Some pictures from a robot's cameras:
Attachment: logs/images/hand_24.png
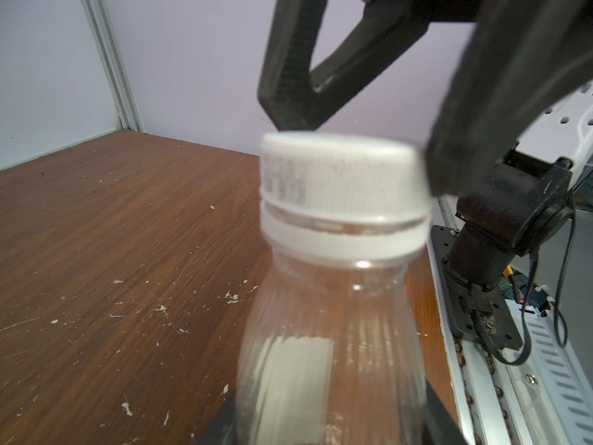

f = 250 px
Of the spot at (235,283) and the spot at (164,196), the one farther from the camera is the spot at (164,196).
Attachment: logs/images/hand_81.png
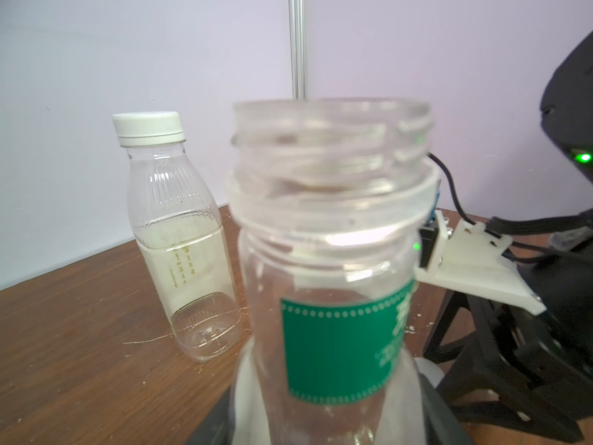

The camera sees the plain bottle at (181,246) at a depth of 7.7 in.
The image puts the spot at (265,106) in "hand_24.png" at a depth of 2.8 in.
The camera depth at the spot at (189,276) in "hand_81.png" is 8.1 in.
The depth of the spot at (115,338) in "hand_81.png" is 10.9 in.
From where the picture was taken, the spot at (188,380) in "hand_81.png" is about 8.8 in away.
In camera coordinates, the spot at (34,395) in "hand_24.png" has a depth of 7.7 in.
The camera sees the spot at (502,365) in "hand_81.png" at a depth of 4.6 in.
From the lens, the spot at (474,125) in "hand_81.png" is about 19.6 in away.
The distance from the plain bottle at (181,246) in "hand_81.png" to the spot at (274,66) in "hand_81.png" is 24.1 in.
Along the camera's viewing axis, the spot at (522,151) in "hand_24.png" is 9.3 in out.
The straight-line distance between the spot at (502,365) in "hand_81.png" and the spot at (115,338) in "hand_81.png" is 13.5 in.
